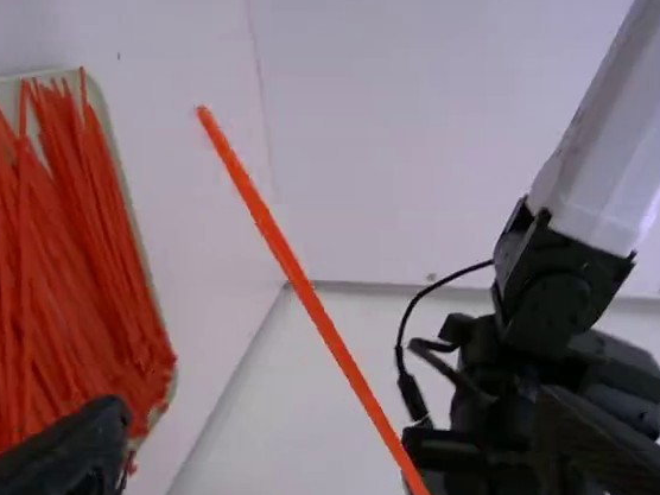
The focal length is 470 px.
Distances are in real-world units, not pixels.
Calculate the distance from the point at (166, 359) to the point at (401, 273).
It comes to 53 cm.
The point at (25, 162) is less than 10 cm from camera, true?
No
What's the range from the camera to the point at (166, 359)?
Close to 53 cm.
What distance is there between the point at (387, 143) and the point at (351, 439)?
approx 49 cm
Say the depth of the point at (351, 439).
I'd estimate 66 cm.
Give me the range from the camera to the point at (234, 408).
72 cm or so.
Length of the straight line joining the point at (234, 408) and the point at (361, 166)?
About 46 cm apart.
